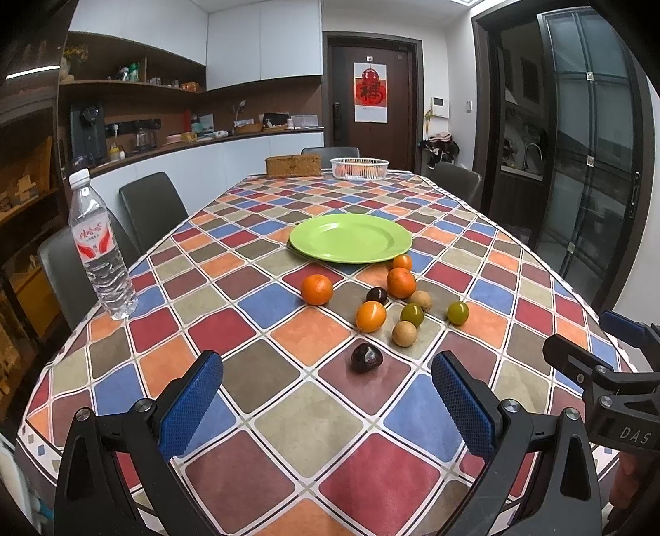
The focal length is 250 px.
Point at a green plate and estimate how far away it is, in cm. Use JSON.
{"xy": [349, 239], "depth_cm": 46.9}
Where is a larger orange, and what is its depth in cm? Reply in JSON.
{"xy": [402, 283], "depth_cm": 30.5}
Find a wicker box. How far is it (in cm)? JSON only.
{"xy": [296, 164], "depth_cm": 106.1}
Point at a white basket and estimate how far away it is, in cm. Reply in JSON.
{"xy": [345, 168], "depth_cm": 100.3}
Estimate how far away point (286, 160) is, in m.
1.048
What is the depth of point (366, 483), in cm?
13.8
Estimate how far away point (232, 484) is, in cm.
13.3
